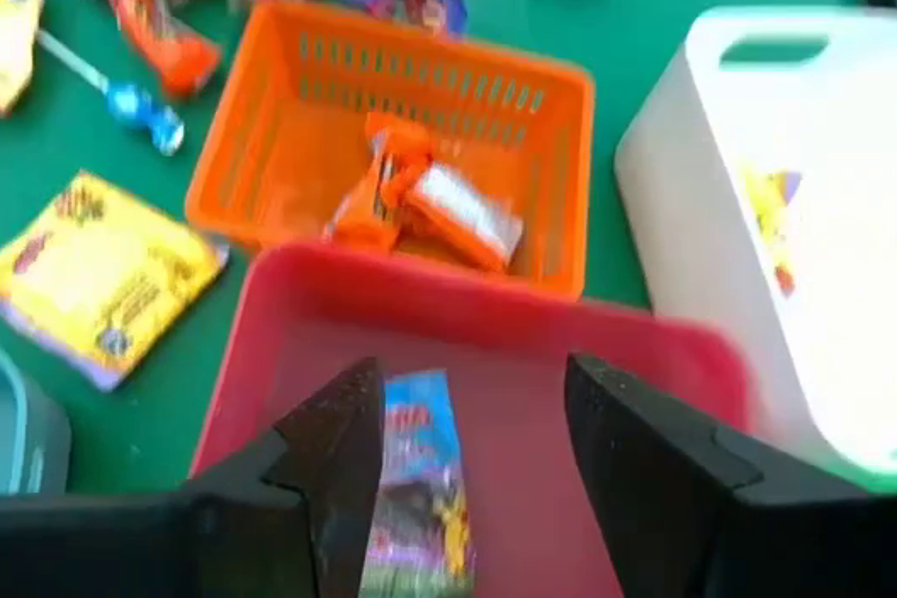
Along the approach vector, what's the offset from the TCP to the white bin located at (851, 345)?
Approx. 16.2 cm.
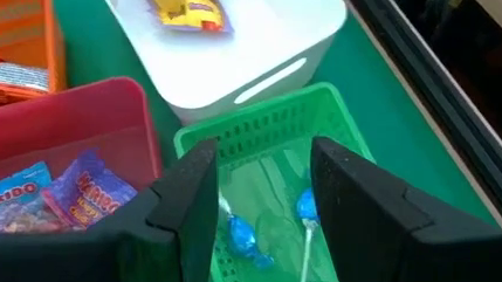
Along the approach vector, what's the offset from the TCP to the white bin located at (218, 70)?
Approx. 21.8 cm.
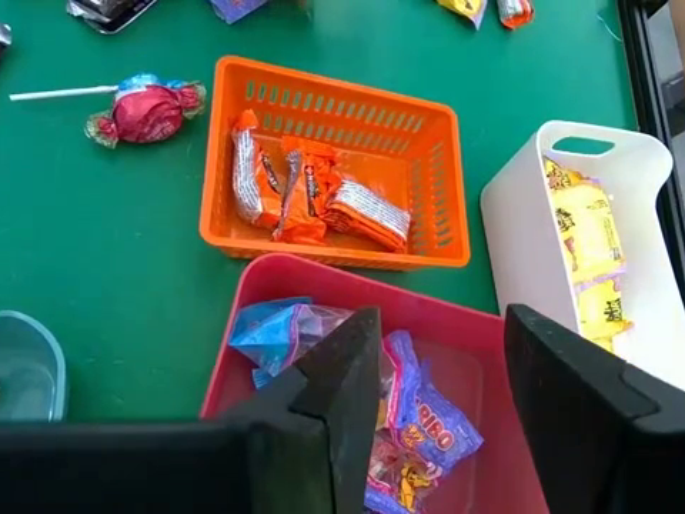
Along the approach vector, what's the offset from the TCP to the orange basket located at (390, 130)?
Approx. 23.5 cm.
